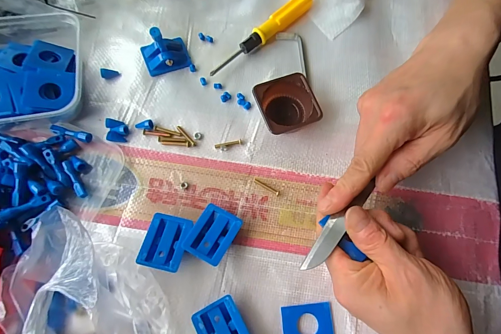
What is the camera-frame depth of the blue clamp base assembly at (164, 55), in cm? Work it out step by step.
Edge pixels: (153, 26), (171, 72)
Real size across the view ≈ 5.0 cm
Apparent size = √((171 - 153)² + (72 - 26)²) = 49 px
Focal length ≈ 300 px
Distance from the camera = focal length × real size / apparent size = 300 × 5.0 / 49 = 30.6 cm
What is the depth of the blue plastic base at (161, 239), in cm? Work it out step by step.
Edge pixels: (173, 215), (155, 269)
Real size across the view ≈ 4.8 cm
Apparent size = √((173 - 155)² + (269 - 215)²) = 57 px
Distance from the camera = focal length × real size / apparent size = 300 × 4.8 / 57 = 25.3 cm
